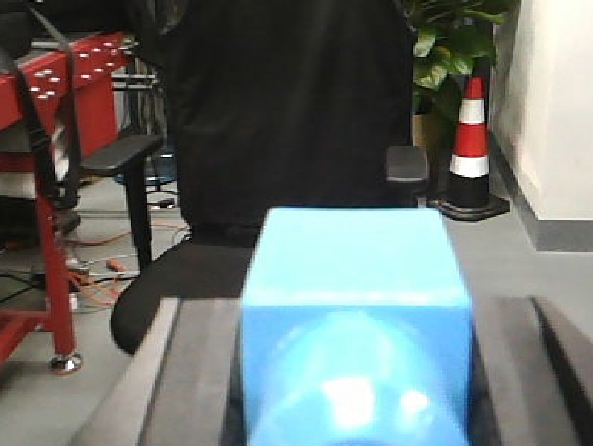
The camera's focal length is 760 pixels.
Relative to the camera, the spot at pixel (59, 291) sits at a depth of 201.7 centimeters.
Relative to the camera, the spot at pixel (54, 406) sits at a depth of 189.0 centimeters.
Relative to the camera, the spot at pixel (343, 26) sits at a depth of 163.9 centimeters.
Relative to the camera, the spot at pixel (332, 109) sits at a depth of 168.6 centimeters.
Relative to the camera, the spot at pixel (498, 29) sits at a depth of 301.0 centimeters.
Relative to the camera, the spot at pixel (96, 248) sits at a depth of 268.7 centimeters.
